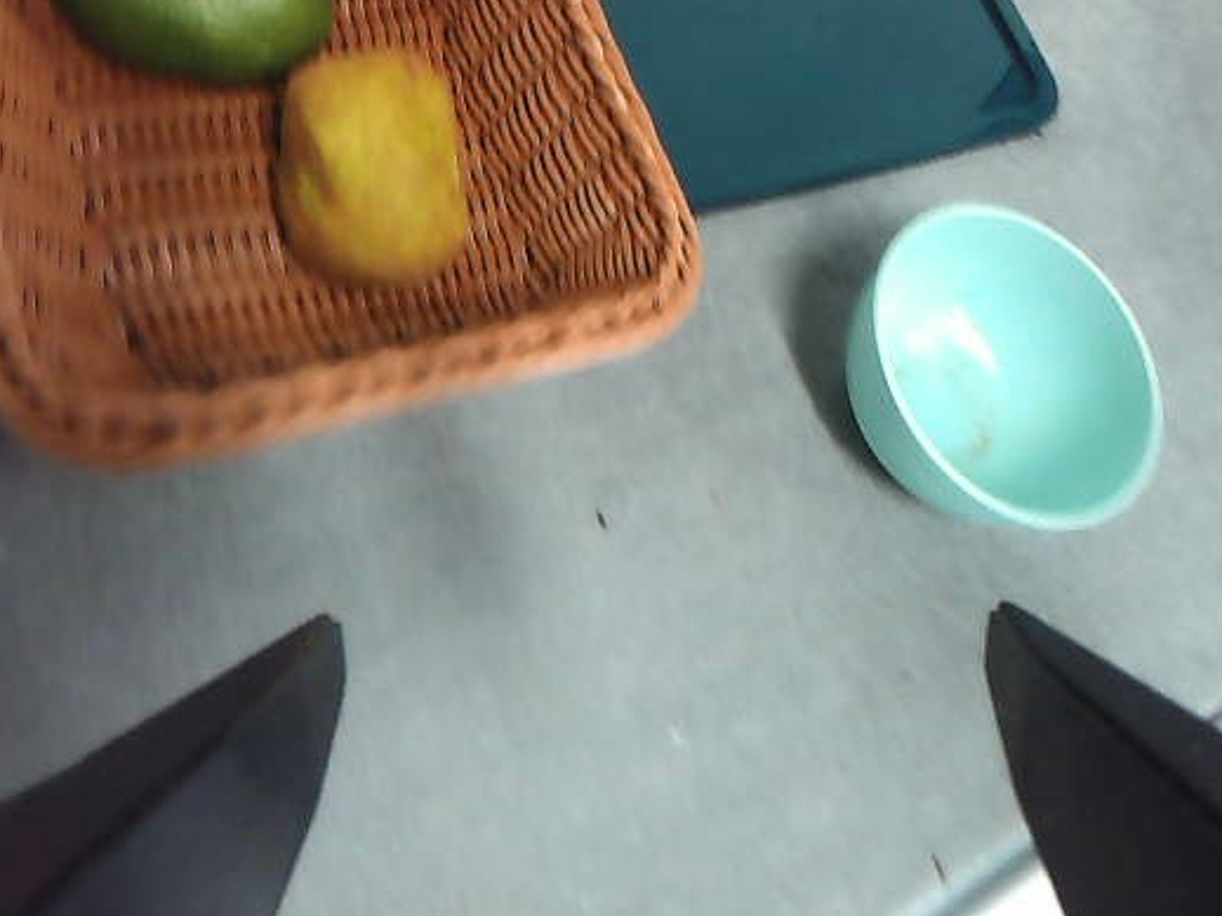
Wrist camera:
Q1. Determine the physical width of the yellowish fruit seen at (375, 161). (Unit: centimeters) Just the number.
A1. 5.4

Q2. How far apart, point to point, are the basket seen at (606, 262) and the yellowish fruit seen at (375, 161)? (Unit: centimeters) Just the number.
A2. 7.9

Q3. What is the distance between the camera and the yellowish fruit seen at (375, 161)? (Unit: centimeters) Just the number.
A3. 30.7

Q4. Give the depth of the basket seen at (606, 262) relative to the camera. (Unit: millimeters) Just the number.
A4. 346

